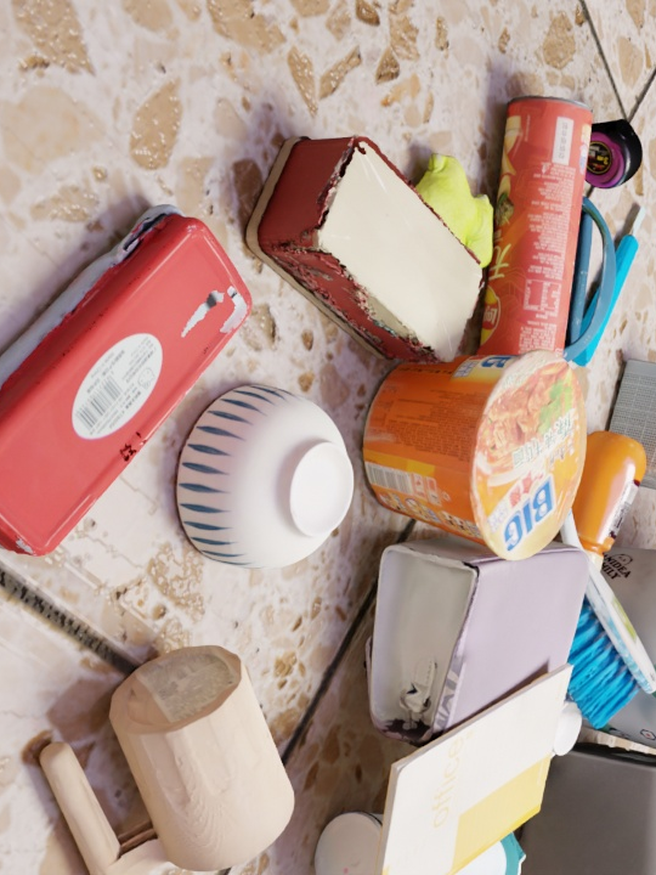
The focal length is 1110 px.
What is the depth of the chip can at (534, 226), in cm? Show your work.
Edges: (552, 97), (520, 353)
Physical size across the line of sight ≈ 20.4 cm
Apparent size = √((552 − 520)² + (353 − 97)²) = 258 px
Distance = focal length × physical size / apparent size = 1110 × 20.4 / 258 = 87.8 cm
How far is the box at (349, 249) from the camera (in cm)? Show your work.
Edges: (272, 166), (467, 329)
Physical size across the line of sight ≈ 16.7 cm
Apparent size = √((467 − 272)² + (329 − 166)²) = 254 px
Distance = focal length × physical size / apparent size = 1110 × 16.7 / 254 = 73.0 cm
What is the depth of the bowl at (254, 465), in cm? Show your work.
Edges: (261, 384), (261, 568)
Physical size across the line of sight ≈ 11.4 cm
Apparent size = 568 − 384 = 184 px
Distance = focal length × physical size / apparent size = 1110 × 11.4 / 184 = 68.8 cm
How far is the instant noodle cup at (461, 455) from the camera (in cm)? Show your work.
Edges: (361, 451), (586, 451)
Physical size across the line of sight ≈ 16.4 cm
Apparent size = 586 − 361 = 225 px
Distance = focal length × physical size / apparent size = 1110 × 16.4 / 225 = 80.9 cm
